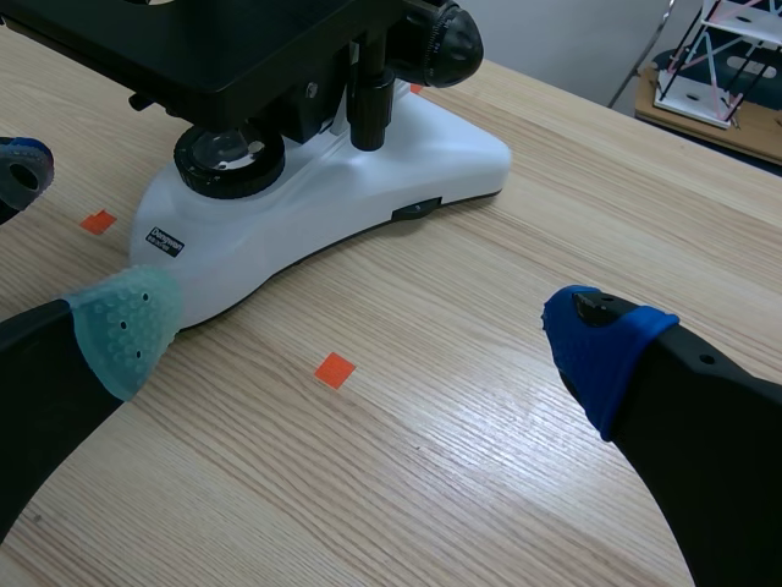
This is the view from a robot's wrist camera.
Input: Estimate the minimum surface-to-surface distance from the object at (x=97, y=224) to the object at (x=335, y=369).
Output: Approximately 0.196 m.
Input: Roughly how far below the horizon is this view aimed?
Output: Approximately 57 degrees.
